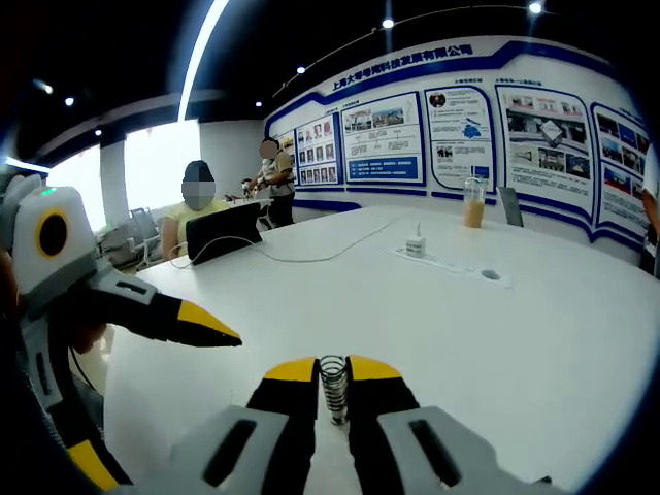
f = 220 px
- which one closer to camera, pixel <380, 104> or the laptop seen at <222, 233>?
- The laptop seen at <222, 233> is closer.
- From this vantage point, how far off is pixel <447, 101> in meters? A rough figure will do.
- Depth: 1.5 m.
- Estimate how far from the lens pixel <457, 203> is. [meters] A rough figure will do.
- About 1.9 m.
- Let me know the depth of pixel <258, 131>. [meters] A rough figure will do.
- The camera is 4.1 m from pixel <258, 131>.
